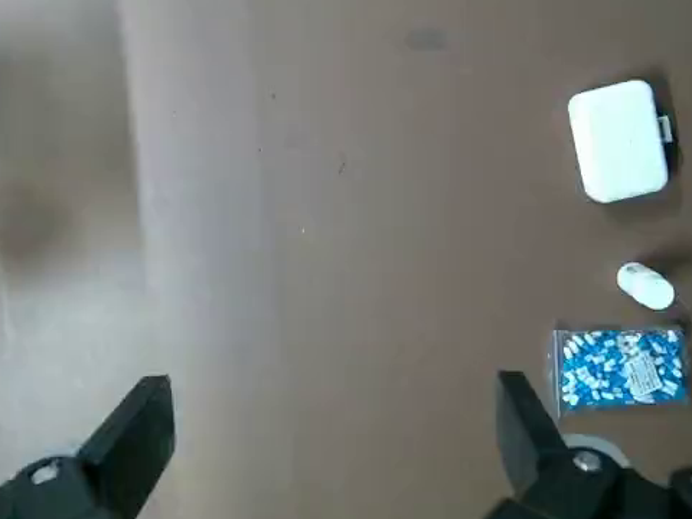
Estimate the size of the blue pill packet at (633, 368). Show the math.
Actual size ≈ 13.5 cm
Opposite edges: (554, 372), (686, 367)
Apparent size = √((686 - 554)² + (372 - 367)²) = 132 px
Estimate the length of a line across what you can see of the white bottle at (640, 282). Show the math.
Actual size ≈ 5.9 cm
Opposite edges: (622, 268), (670, 304)
Apparent size = √((670 - 622)² + (304 - 268)²) = 60 px
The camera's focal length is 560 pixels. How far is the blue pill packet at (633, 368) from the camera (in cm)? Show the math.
Depth = focal length × actual size / apparent size = 560 × 13.5 / 132 = 57.3 cm
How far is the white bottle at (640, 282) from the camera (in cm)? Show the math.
Depth = focal length × actual size / apparent size = 560 × 5.9 / 60 = 55.1 cm
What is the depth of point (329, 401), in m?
0.594
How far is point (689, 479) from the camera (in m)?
0.092
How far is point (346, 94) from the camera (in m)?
0.561
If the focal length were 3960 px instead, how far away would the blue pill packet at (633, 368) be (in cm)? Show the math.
Depth = focal length × actual size / apparent size = 3960 × 13.5 / 132 = 405.0 cm
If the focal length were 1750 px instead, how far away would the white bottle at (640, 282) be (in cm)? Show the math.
Depth = focal length × actual size / apparent size = 1750 × 5.9 / 60 = 172.1 cm
